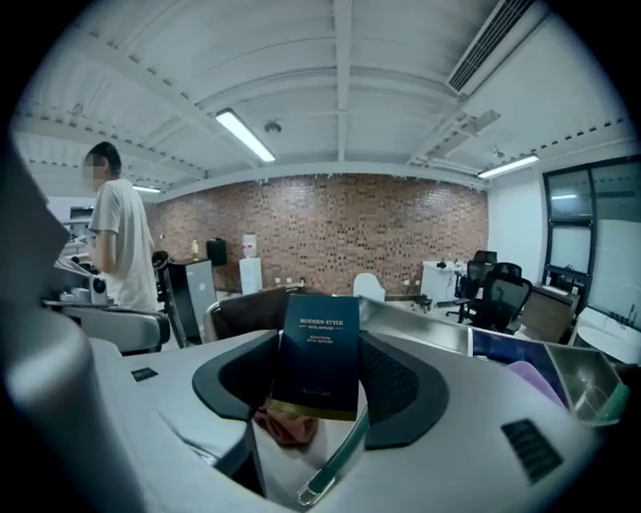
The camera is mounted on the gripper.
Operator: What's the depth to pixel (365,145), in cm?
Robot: 270.0 cm
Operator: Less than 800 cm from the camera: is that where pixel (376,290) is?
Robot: yes
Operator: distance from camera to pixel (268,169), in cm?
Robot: 340.4 cm
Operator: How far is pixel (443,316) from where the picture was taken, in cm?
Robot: 237.8 cm
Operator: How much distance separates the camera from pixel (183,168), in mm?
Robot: 2912 mm
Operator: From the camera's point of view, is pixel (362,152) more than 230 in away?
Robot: no
